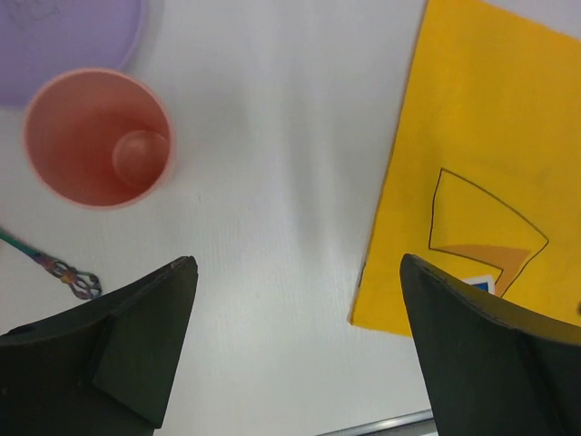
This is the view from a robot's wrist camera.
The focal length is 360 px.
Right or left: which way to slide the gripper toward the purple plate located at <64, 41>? Left
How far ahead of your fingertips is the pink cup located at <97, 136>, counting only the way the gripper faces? 15.5 cm
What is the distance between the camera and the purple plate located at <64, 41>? 31.9 cm
